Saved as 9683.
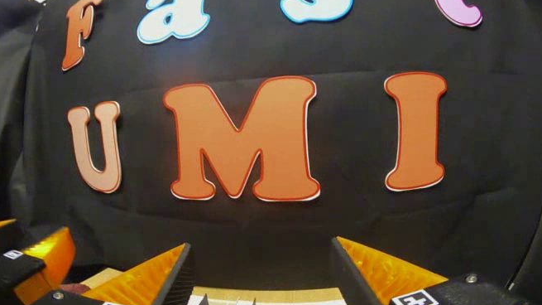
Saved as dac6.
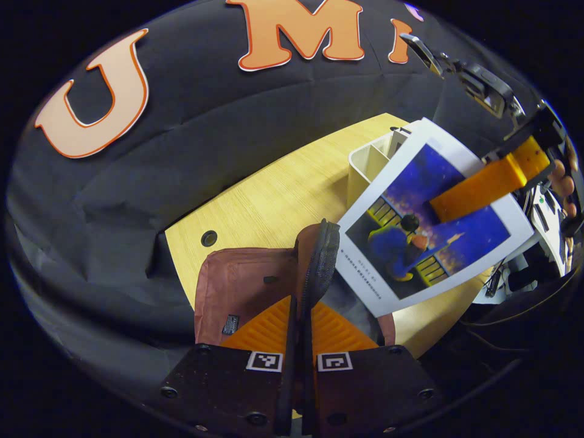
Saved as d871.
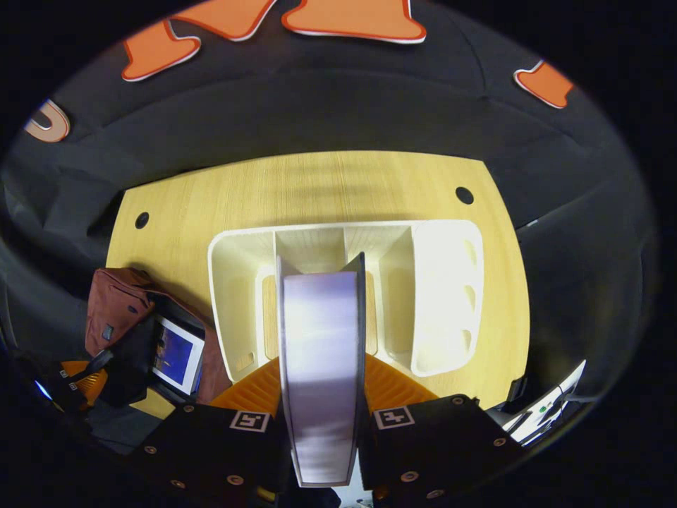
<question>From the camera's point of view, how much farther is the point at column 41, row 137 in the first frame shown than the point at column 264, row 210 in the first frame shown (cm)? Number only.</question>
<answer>11.1</answer>
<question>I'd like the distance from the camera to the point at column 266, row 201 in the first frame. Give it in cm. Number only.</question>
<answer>59.3</answer>
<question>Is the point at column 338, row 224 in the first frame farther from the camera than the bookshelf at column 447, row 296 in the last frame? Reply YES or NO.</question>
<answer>YES</answer>
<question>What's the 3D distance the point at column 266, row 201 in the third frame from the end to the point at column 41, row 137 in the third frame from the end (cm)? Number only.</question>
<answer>84.8</answer>
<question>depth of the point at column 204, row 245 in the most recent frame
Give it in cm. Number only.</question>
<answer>43.3</answer>
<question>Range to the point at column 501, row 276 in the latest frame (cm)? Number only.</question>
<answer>44.2</answer>
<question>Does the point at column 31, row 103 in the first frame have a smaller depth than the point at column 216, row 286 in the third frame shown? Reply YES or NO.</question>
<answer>NO</answer>
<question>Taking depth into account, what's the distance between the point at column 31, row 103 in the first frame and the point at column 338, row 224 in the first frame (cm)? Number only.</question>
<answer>112.7</answer>
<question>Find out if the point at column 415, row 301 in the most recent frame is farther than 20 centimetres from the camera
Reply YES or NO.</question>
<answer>YES</answer>
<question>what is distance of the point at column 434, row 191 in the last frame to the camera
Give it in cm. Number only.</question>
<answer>49.1</answer>
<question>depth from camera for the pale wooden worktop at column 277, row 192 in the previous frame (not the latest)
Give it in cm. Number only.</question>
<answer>59.3</answer>
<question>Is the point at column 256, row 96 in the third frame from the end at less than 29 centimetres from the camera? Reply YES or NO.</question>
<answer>NO</answer>
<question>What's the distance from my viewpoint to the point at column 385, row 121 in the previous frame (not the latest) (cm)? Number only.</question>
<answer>73.1</answer>
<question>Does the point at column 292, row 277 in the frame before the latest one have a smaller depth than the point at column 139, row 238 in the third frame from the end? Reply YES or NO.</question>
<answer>YES</answer>
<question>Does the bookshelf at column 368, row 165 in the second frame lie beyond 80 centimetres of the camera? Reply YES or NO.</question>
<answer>NO</answer>
